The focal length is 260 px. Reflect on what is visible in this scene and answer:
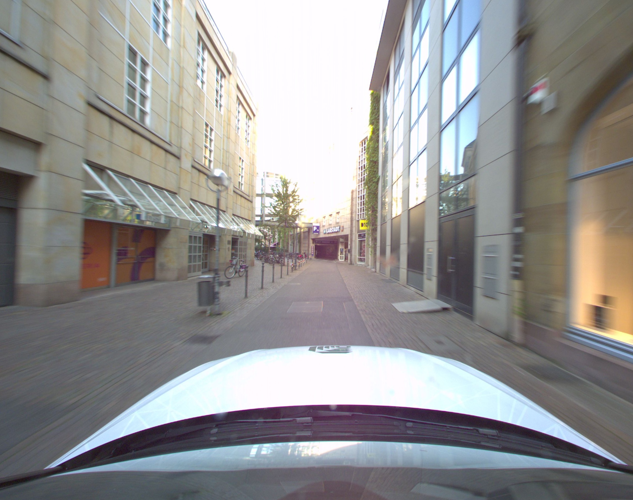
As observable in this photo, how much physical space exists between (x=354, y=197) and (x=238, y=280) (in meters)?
17.7

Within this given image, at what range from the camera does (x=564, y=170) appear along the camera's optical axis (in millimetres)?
3492

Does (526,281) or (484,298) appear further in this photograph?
(484,298)

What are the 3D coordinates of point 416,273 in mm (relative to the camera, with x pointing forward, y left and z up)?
(9095, -3604, -822)

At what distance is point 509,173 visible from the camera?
425 centimetres

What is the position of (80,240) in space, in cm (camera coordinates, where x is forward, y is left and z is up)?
(724, 637, 25)

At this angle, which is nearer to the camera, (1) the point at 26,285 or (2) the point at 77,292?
(1) the point at 26,285

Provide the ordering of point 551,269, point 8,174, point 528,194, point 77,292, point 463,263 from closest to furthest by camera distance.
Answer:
point 551,269 → point 528,194 → point 463,263 → point 8,174 → point 77,292

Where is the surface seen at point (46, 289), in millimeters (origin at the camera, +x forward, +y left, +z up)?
(6510, 6517, -942)

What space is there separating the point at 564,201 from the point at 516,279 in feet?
4.27

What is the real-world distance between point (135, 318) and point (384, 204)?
49.9ft

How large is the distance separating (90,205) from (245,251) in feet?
45.3

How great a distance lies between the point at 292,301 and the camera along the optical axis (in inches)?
309

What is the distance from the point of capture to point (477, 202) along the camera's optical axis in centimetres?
514

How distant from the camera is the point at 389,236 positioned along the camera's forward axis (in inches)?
528

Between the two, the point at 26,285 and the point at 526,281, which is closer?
the point at 526,281

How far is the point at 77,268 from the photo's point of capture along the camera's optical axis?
7200 millimetres

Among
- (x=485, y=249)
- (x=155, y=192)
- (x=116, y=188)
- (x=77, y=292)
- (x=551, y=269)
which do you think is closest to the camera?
(x=551, y=269)

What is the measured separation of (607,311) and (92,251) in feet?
41.6

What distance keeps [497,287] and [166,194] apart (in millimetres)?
11649

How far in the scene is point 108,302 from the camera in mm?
7275

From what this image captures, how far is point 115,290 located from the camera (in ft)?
30.0

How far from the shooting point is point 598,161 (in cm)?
380
